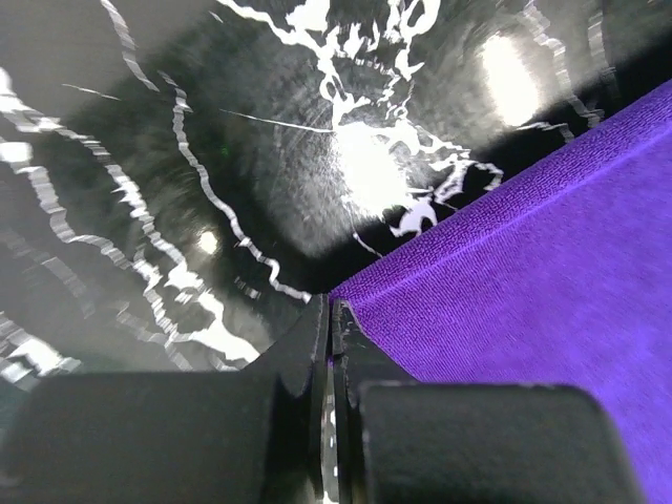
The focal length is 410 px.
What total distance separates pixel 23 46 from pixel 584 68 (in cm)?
20.1

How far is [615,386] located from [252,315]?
173mm

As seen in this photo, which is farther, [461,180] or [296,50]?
[461,180]

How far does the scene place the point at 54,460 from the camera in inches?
1.17

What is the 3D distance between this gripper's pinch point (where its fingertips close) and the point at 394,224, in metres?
0.05

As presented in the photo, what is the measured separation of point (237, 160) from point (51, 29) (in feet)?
0.22

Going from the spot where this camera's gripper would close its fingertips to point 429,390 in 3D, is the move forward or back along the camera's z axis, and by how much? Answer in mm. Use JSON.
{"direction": "back", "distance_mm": 116}

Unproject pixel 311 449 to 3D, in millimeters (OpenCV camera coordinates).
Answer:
(-4, 28, 58)

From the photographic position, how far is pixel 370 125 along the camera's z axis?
0.15 m

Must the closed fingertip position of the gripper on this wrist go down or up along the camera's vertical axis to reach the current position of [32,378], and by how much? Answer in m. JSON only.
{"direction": "down", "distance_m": 0.031}

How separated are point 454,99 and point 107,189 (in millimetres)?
133

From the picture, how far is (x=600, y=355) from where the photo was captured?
18.5 centimetres

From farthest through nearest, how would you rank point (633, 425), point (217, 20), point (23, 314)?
point (633, 425)
point (23, 314)
point (217, 20)

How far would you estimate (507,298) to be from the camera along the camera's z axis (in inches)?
6.60

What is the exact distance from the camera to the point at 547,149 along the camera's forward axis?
171 millimetres

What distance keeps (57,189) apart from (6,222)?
2.2 cm

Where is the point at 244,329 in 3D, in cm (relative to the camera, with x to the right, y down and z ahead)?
(-4.0, 3.1, 17.5)

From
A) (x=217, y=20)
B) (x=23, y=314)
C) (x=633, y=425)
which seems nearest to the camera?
(x=217, y=20)

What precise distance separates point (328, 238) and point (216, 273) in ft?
0.15

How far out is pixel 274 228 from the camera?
0.16 meters

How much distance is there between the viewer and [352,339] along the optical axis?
100mm

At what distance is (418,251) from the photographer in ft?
0.51

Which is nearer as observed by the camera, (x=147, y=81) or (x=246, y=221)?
(x=147, y=81)

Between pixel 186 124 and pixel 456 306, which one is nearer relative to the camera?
pixel 186 124

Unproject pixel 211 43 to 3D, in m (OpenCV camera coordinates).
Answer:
(-0.042, -0.072, 0.137)

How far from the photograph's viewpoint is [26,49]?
128 millimetres

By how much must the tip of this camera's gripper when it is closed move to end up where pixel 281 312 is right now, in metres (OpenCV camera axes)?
(-0.022, 0.005, 0.026)
